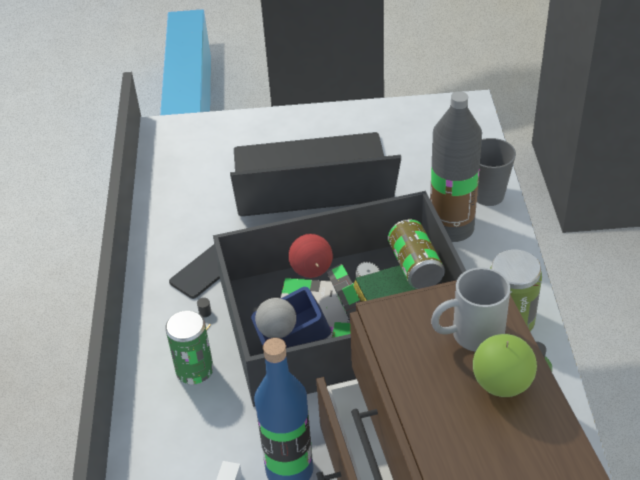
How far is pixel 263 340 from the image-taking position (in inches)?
66.11

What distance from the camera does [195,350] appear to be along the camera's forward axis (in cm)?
166.2

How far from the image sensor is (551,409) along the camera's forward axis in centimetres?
132.6

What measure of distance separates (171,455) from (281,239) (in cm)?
44.6

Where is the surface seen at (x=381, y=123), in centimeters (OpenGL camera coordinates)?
(13.4, 25.4, -221.2)

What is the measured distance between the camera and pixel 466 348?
140.4cm

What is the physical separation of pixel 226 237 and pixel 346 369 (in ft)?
1.089

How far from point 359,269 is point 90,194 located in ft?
5.614

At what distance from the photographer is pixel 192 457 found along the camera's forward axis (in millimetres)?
1621

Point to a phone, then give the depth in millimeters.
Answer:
(197,274), 1900 millimeters

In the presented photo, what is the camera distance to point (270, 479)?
1.573 m

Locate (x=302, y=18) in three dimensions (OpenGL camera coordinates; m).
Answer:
(-0.051, 0.644, -2.946)

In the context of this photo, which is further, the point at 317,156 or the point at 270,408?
the point at 317,156

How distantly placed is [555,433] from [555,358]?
444 millimetres

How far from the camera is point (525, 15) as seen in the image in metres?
3.952

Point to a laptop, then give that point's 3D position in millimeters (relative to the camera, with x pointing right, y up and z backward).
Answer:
[312,178], at (-14, 114, -1884)

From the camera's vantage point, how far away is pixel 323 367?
5.451 feet

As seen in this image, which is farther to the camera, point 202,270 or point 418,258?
point 202,270

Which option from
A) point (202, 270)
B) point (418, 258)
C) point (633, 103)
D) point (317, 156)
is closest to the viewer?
point (418, 258)
